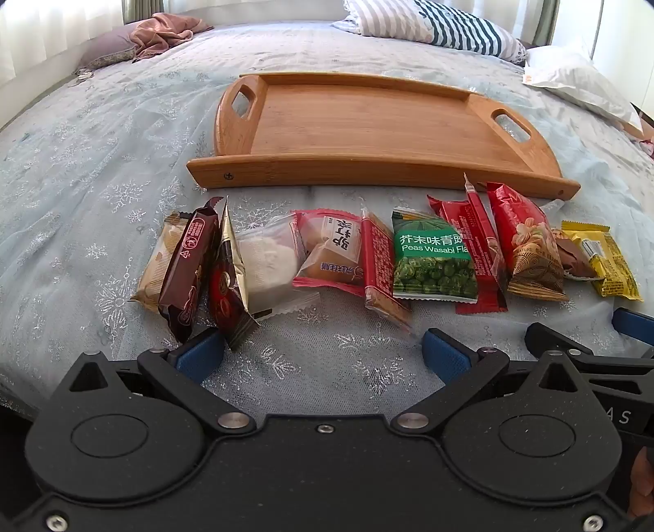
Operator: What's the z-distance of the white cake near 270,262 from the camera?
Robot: Its depth is about 6.2 inches.
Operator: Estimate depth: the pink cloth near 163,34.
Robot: The pink cloth near 163,34 sits about 30.5 inches away.
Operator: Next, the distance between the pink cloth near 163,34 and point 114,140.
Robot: Around 35.1 inches.
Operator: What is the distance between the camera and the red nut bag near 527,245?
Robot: Depth: 6.1 inches.
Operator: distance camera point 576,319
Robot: Looks like 6.1 inches.
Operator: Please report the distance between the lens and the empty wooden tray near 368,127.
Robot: That's 11.6 inches.
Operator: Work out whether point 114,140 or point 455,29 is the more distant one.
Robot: Point 455,29, I'd say.
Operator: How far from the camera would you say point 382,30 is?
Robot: Somewhere near 36.7 inches.
